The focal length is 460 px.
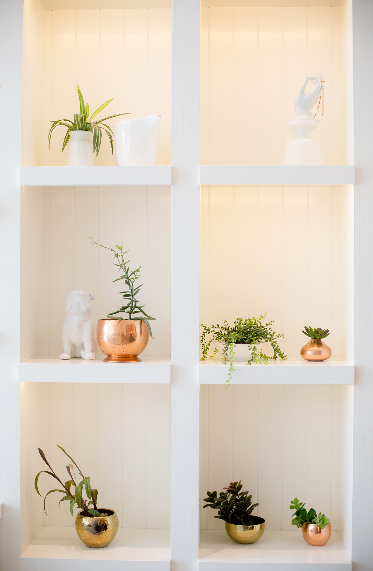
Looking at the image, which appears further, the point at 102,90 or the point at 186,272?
the point at 102,90

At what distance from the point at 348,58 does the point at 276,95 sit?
314mm

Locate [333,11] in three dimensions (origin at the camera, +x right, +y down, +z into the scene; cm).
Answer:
(60, -111, 187)

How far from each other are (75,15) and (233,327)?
56.6 inches

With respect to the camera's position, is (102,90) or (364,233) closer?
(364,233)

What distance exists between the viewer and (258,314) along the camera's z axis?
1.88 meters

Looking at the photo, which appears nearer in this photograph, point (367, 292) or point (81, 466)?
point (367, 292)

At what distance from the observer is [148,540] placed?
1743mm

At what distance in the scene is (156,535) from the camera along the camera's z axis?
179cm

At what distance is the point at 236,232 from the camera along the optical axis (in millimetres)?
1890

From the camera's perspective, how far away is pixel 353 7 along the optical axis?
5.36 feet

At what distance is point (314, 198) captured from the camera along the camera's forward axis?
1.88 meters

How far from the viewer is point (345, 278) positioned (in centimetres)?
173

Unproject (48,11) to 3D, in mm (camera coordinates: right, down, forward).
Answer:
(-571, -1134, 1907)

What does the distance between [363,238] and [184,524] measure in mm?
1171

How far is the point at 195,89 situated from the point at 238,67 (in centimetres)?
40

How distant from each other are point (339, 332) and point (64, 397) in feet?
3.79

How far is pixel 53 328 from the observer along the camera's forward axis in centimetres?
191

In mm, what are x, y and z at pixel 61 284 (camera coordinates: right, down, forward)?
(-519, -3, 1912)

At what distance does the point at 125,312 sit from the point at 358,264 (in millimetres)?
860

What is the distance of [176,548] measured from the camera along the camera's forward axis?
62.4 inches
